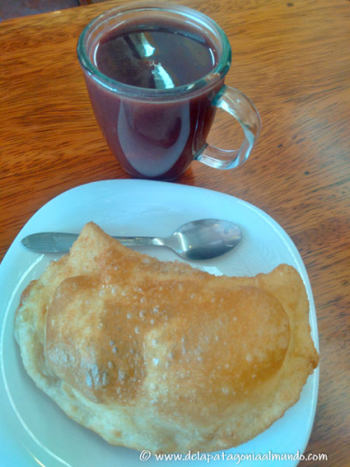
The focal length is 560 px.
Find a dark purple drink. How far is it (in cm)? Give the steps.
Pixel: (163, 117)
Edges: (150, 23), (156, 176)
Size in pixels = sqrt((156 - 150)**2 + (176 - 23)**2) = 153 px
Real size ~ 10.2 cm
Distance from the camera = focal length * real size / size in pixels = 560 * 10.2 / 153 = 37.3 cm
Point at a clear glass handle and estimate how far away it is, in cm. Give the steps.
Pixel: (246, 123)
Edges: (223, 168), (243, 93)
Size in pixels = sqrt((243 - 223)**2 + (168 - 93)**2) = 78 px
Real size ~ 5.1 cm
Distance from the camera = focal length * real size / size in pixels = 560 * 5.1 / 78 = 36.6 cm
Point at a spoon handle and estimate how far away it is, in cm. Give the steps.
Pixel: (68, 241)
Edges: (21, 243), (161, 241)
Size in pixels = sqrt((161 - 21)**2 + (243 - 241)**2) = 140 px
Real size ~ 9.1 cm
Distance from the camera = focal length * real size / size in pixels = 560 * 9.1 / 140 = 36.4 cm
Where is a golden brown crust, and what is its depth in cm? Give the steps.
Pixel: (164, 346)
Edges: (16, 321), (313, 369)
Size in pixels = sqrt((313 - 16)**2 + (369 - 321)**2) = 301 px
Real size ~ 16.6 cm
Distance from the camera = focal length * real size / size in pixels = 560 * 16.6 / 301 = 30.9 cm
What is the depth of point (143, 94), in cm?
33.9
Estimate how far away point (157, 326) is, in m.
0.307
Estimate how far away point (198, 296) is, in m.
0.317
